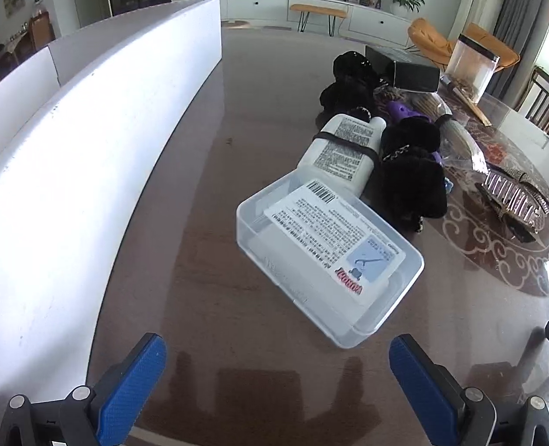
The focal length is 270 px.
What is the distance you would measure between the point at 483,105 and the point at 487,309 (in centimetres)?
47.8

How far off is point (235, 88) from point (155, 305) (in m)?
0.247

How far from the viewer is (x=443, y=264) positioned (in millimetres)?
159

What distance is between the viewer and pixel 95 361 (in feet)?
0.363

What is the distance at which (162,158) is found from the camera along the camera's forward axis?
0.203 metres

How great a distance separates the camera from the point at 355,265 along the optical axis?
0.136 m

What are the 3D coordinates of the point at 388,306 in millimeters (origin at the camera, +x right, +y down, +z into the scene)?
(60, 42, 126)

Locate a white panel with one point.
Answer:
[43, 184]

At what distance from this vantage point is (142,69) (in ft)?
0.477

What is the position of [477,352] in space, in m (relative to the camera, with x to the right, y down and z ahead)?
(0.133, 0.078, 0.122)

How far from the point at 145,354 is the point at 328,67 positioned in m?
0.398

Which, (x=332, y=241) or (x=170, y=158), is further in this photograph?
(x=170, y=158)

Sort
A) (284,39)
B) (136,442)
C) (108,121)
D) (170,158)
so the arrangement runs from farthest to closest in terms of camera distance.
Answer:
1. (284,39)
2. (170,158)
3. (108,121)
4. (136,442)

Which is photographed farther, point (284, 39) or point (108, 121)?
point (284, 39)

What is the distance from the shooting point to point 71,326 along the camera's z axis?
0.102 meters

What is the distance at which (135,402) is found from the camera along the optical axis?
70 millimetres

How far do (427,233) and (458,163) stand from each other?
12.6 cm

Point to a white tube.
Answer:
(343, 149)

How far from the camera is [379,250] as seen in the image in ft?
0.463
